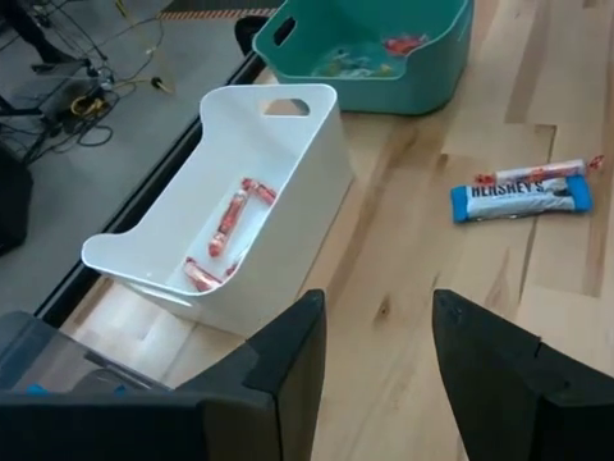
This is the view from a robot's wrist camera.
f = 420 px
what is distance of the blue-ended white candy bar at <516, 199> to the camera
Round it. Maybe 0.30m.
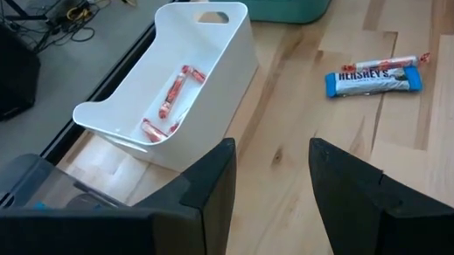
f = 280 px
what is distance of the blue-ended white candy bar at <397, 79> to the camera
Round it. Maybe 0.29m.
